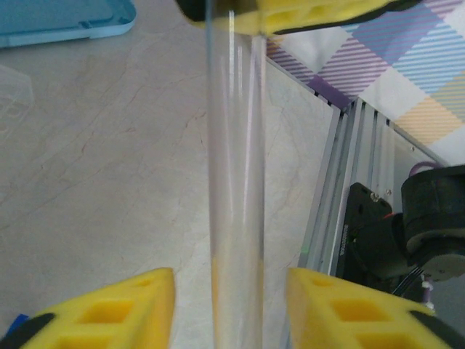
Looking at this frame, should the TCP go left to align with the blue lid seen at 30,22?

yes

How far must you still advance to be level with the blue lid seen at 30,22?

26.9 cm ahead.

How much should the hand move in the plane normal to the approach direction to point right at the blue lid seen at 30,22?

Shift 20.8 cm to the left and 8.7 cm up.

